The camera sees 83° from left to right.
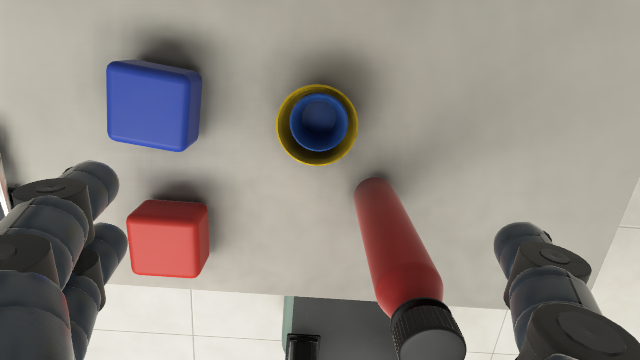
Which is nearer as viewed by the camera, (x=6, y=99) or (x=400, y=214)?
(x=400, y=214)

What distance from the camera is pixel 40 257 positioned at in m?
0.066

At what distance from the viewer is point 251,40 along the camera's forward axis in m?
0.237

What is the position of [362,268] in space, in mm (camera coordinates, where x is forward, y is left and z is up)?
(300, -35, -74)

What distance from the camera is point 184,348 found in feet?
4.691

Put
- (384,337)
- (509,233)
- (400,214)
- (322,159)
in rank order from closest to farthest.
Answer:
(509,233)
(400,214)
(322,159)
(384,337)

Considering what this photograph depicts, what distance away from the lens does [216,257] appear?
29.5cm

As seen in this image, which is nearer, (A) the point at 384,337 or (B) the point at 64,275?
(B) the point at 64,275

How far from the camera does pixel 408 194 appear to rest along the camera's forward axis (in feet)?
0.907

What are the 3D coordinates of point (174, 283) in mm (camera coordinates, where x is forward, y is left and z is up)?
(304, 123, -87)

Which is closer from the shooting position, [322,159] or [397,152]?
[322,159]

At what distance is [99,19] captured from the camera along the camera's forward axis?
23.1cm

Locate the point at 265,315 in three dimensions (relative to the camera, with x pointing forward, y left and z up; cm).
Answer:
(137.5, 20.8, -51.7)

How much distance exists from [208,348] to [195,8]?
147.7cm

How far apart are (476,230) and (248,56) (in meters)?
0.217

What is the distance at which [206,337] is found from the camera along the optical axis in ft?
4.629

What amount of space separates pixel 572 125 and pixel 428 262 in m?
0.177

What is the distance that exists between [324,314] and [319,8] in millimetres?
963

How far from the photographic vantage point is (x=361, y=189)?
0.258 metres

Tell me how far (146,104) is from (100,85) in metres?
0.057

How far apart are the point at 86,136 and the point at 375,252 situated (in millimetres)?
220

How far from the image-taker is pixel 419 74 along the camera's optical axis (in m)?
0.245

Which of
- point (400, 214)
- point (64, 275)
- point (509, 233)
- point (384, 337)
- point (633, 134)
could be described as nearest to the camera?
point (64, 275)
